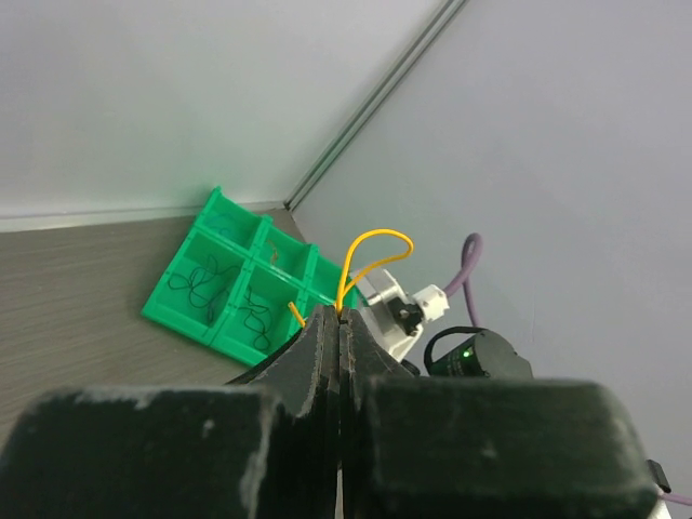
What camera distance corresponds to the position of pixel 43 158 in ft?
2.02

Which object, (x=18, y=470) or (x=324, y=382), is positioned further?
(x=324, y=382)

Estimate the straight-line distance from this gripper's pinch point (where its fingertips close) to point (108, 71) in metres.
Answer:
0.58

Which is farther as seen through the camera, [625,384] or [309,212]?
[309,212]

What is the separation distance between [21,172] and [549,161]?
0.84 metres

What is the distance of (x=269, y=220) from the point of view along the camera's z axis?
2.962 ft

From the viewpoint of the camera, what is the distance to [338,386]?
81 mm

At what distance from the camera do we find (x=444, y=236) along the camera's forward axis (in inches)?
34.65

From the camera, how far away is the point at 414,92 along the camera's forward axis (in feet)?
2.90

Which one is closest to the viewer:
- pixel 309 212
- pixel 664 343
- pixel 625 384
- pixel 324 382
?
pixel 324 382

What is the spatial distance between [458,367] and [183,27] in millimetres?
558

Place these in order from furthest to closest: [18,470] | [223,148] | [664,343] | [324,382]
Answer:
[223,148]
[664,343]
[324,382]
[18,470]

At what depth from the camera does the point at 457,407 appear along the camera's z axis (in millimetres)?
33

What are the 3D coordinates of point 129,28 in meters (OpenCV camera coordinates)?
(-0.274, -0.293, 0.527)

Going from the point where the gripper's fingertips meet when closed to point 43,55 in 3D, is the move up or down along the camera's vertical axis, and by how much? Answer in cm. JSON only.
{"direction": "up", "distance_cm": 26.4}

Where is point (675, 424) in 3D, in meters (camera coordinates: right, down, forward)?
(0.523, 0.259, 0.670)

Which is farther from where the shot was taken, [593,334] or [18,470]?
[593,334]

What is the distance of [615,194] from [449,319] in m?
0.38

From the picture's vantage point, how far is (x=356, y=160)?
1.00m

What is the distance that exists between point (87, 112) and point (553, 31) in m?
0.74

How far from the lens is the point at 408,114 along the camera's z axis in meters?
0.90

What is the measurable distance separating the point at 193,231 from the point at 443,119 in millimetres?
533

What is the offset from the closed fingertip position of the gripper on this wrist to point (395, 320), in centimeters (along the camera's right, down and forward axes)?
(3.6, 2.1, 13.7)

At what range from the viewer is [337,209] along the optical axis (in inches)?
41.60

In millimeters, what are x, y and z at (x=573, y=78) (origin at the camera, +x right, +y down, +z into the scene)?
(376, -304, 697)

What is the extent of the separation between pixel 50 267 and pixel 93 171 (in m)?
0.17

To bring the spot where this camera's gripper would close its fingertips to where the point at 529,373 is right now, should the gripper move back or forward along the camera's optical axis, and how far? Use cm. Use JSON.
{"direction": "forward", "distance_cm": 17.6}
